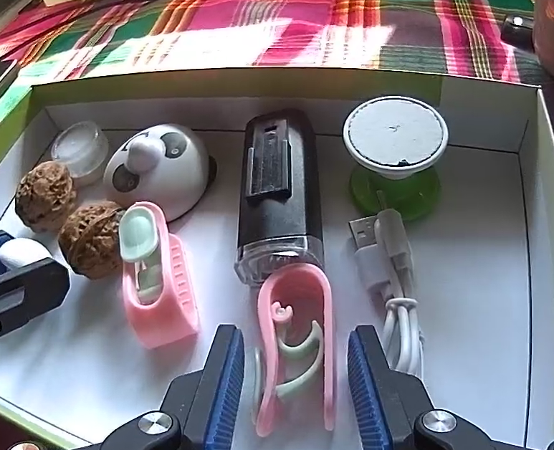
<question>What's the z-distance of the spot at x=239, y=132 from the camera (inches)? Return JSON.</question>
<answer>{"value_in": 7.6}</answer>
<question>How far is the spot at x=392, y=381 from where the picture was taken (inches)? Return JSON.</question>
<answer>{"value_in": 3.6}</answer>
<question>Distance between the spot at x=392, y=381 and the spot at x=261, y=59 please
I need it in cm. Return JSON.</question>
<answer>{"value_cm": 19.4}</answer>
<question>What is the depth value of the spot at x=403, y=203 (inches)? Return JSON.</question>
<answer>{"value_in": 6.0}</answer>
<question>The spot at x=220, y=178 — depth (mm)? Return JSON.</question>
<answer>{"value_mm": 182}</answer>
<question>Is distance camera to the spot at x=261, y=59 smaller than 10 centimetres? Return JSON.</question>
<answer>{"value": false}</answer>
